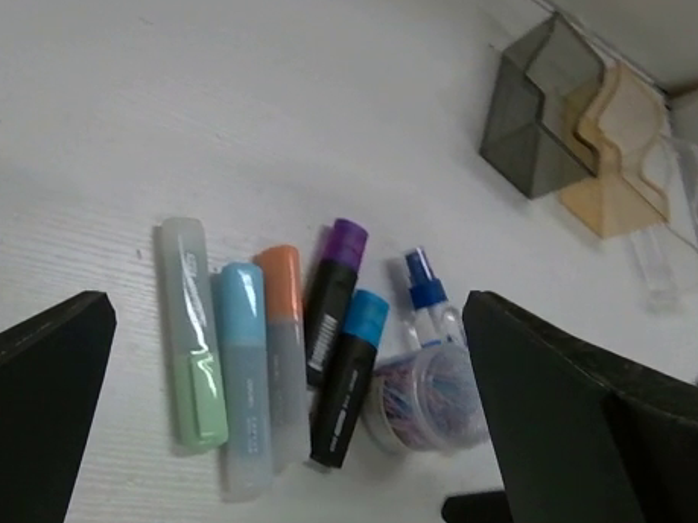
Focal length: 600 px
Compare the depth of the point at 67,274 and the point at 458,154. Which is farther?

The point at 458,154.

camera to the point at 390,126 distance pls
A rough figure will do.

46 centimetres.

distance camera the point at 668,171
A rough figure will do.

78 centimetres.

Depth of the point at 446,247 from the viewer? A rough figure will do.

46 centimetres.

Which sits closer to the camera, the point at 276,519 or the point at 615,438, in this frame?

The point at 615,438.

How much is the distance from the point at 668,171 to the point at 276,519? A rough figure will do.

69 centimetres.

